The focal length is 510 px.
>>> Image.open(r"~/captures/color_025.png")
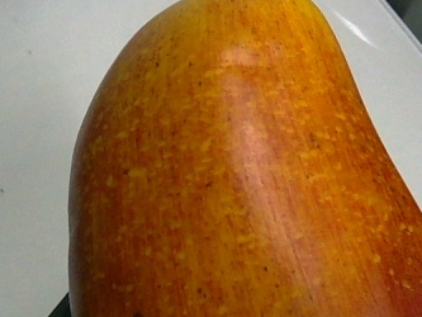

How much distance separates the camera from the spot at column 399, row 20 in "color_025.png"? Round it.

approximately 11 in

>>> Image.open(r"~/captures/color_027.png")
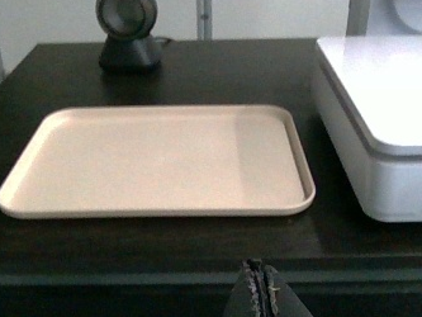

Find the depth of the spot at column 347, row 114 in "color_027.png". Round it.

approximately 19 in

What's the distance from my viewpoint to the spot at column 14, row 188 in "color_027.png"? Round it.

approximately 20 in

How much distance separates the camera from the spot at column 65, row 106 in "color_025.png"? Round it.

approximately 9 in

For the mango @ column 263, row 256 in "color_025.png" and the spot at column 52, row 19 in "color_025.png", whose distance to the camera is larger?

the spot at column 52, row 19 in "color_025.png"

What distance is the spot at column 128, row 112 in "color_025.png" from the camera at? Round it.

approximately 3 in

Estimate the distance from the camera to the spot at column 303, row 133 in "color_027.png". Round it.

approximately 23 in

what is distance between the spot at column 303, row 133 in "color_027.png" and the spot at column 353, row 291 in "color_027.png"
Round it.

approximately 9 in

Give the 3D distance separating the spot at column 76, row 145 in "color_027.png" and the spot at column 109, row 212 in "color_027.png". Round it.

approximately 6 in

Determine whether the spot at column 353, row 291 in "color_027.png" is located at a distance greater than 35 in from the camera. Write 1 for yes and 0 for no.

0

